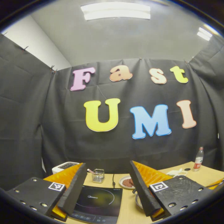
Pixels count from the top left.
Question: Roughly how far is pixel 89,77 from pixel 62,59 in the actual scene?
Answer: 1.637 meters.

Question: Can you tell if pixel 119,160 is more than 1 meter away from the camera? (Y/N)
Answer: N.

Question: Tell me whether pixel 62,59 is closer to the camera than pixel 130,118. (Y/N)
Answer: N.

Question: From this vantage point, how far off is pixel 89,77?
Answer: 1.049 meters.

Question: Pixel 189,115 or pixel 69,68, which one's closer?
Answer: Pixel 189,115.

